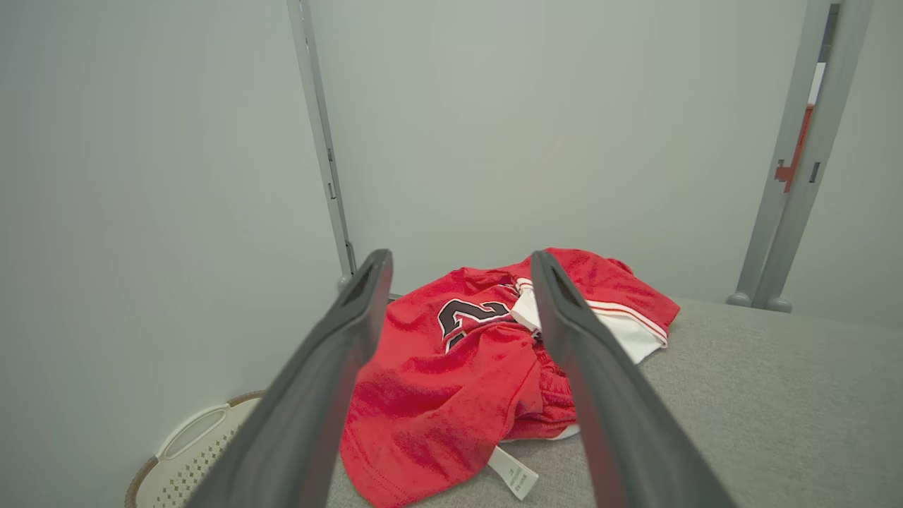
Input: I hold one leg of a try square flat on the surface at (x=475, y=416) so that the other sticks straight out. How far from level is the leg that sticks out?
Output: 52 deg
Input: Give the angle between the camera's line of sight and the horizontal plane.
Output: 24 deg
